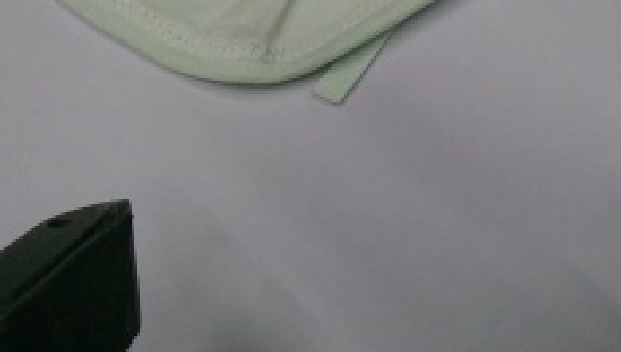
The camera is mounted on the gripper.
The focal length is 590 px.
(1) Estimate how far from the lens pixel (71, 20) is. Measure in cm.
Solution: Its depth is about 15.5 cm.
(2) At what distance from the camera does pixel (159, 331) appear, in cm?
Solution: I'd say 11.3 cm.
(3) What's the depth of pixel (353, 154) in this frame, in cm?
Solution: About 12.6 cm.
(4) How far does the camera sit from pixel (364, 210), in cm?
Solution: It's about 12.0 cm away.
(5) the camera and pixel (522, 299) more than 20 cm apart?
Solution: no
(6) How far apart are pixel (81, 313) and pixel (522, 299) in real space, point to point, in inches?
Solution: Best guess: 3.0 in.
